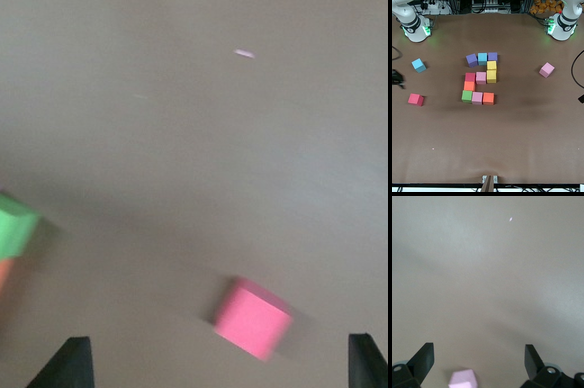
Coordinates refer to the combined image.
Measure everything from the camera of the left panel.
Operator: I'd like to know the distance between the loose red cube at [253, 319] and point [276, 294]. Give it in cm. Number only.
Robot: 6.7
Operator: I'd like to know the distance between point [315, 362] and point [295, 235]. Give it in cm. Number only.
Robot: 16.3
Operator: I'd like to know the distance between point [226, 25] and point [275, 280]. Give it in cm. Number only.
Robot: 32.5
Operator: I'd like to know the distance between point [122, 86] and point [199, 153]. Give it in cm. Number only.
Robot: 12.9
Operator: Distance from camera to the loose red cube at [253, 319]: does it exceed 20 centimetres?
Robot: yes
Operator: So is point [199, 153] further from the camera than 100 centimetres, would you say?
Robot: no
